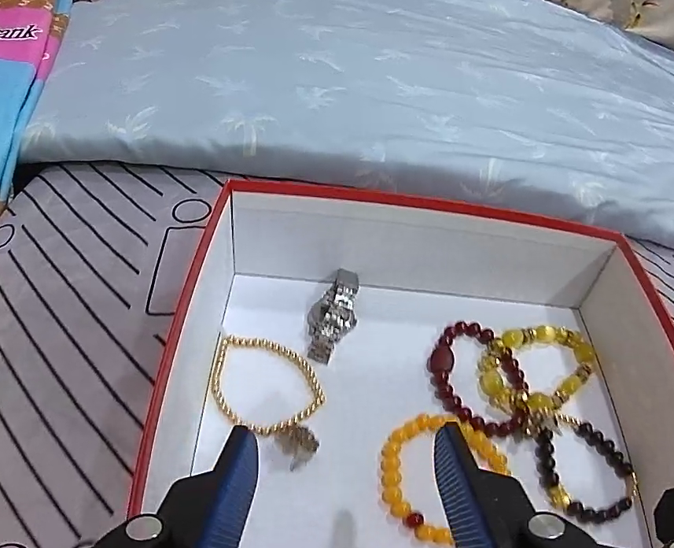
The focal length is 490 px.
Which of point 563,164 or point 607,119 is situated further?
point 607,119

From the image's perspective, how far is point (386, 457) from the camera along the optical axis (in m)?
0.201

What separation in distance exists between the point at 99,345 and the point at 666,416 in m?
0.289

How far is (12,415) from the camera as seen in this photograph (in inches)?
7.41

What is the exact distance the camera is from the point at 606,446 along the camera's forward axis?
8.28 inches

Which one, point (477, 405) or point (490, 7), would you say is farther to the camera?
point (490, 7)

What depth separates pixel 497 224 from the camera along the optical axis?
0.816 feet

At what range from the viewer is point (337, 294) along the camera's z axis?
249 millimetres

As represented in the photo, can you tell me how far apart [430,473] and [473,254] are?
123mm

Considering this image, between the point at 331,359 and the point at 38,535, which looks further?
the point at 331,359

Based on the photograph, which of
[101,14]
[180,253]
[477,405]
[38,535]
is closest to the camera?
[38,535]

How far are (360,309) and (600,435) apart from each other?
148 mm

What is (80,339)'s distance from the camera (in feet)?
0.744

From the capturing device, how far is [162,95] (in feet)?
1.180

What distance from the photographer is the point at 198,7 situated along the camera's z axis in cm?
56.8

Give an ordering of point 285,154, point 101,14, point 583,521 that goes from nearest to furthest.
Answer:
point 583,521
point 285,154
point 101,14

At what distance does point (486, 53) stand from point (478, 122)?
24.4 cm

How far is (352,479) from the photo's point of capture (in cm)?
19.5

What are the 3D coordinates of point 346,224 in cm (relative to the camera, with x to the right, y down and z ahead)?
(0.5, -2.6, 25.2)

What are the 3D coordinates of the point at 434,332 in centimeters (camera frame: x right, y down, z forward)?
(5.4, 3.2, 26.0)

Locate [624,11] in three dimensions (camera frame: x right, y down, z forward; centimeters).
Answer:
(66.6, -63.1, 86.8)

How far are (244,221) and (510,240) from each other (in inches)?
5.69

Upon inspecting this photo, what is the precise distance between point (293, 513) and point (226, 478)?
4.03 inches
